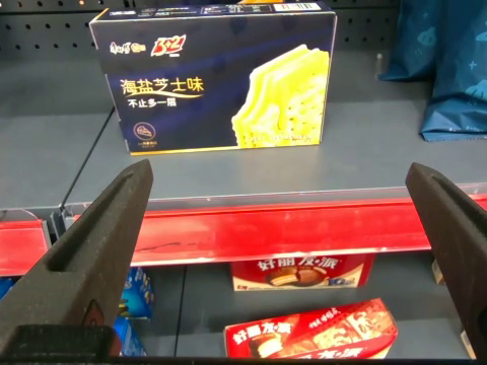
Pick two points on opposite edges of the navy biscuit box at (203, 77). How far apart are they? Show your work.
Actual size: about 16.8 cm
Opposite edges: (108, 82), (328, 72)
Size in pixels = sqrt((328 - 108)^2 + (82 - 72)^2) = 220 px
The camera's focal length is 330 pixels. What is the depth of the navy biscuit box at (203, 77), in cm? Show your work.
Depth = focal length * actual size / size in pixels = 330 * 16.8 / 220 = 25.2 cm
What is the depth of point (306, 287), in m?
0.632
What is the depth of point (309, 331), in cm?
47.2
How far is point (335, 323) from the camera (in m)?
0.479
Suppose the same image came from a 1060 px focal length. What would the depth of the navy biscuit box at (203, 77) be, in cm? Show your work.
Depth = focal length * actual size / size in pixels = 1060 * 16.8 / 220 = 80.9 cm
